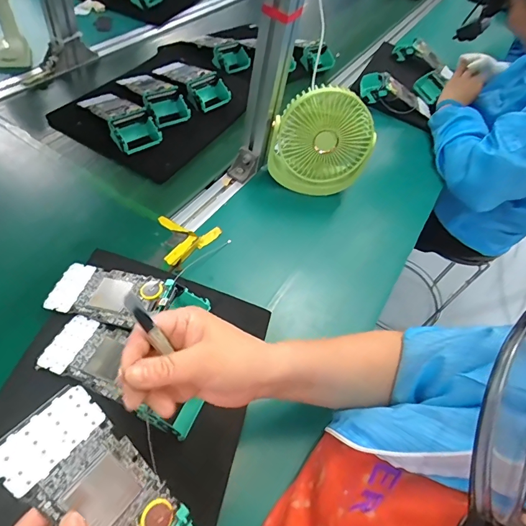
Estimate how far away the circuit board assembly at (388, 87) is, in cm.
82.6
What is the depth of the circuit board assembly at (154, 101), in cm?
70.4
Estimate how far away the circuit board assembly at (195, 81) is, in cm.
74.9
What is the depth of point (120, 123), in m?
0.632
